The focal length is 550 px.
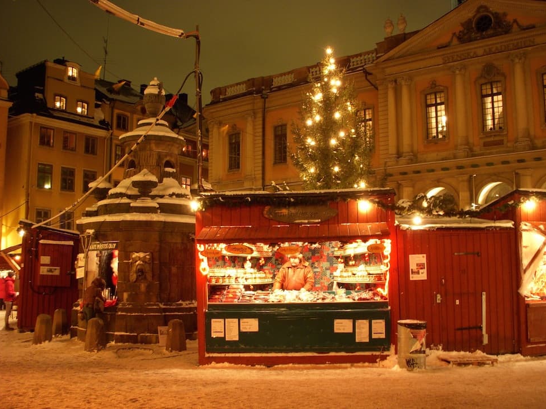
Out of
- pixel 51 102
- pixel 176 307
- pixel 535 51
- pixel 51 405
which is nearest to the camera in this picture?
pixel 51 405

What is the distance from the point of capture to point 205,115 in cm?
3652

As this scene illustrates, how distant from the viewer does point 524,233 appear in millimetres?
11647

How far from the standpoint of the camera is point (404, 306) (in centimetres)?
1135

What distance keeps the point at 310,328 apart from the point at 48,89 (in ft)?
107

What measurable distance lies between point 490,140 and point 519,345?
53.7 feet

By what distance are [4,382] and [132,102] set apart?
36603mm

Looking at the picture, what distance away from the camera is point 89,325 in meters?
13.2

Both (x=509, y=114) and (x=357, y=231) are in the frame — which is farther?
(x=509, y=114)

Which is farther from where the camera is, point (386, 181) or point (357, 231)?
point (386, 181)

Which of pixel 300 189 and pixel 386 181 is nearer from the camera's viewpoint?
pixel 386 181

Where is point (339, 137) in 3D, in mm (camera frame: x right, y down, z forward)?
(2632, -2654, 21676)

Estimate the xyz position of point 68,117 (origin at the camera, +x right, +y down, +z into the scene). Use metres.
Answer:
(-14.17, -6.05, 38.03)

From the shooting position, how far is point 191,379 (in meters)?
9.64

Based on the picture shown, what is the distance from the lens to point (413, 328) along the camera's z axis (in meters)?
10.3

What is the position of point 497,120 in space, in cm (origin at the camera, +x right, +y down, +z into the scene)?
(1060, -397, 2584)

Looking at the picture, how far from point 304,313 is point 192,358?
9.30 feet

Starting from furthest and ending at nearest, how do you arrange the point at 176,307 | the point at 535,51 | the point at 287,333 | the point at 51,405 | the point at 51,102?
the point at 51,102
the point at 535,51
the point at 176,307
the point at 287,333
the point at 51,405

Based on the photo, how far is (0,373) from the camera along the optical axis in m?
10.4

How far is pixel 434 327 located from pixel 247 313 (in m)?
3.90

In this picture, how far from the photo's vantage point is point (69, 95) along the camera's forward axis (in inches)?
1517

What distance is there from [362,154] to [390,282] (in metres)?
11.3

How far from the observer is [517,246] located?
11.5 meters
